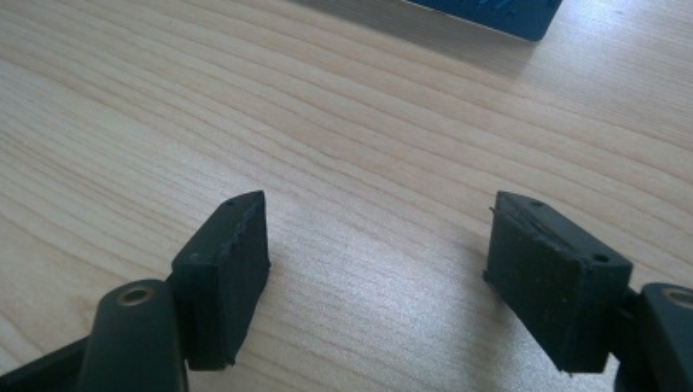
the point at 425,63 behind the point at 348,266 (depth): 42 mm
the point at 291,190 camera distance: 121 mm
estimated depth of the point at 661,242: 111 mm
more remote of the point at 118,158 and the point at 284,30: the point at 284,30
